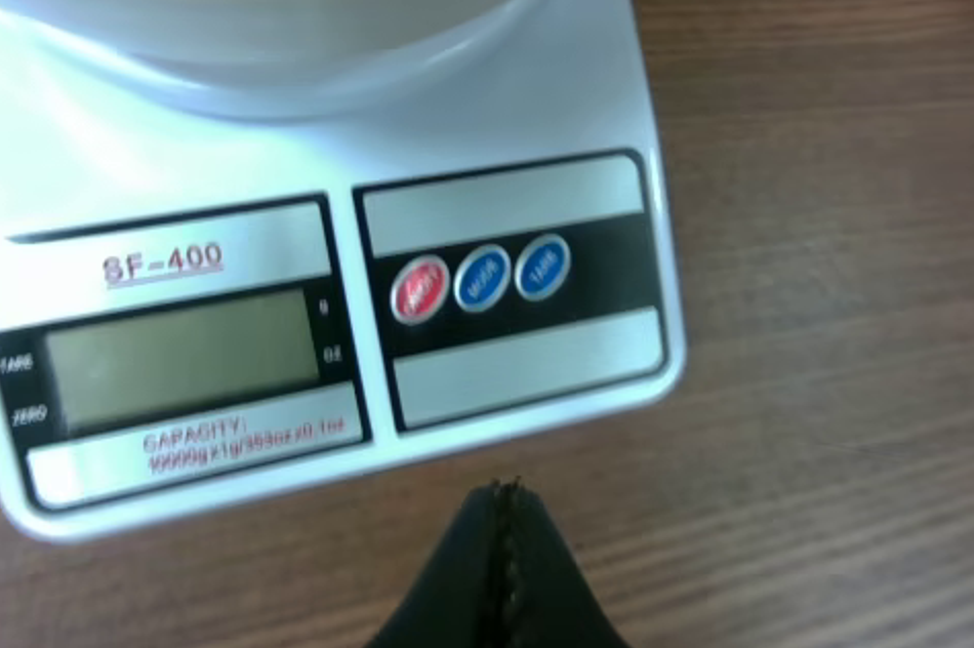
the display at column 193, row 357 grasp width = 2.0 cm.
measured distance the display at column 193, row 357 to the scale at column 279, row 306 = 2.0 cm.
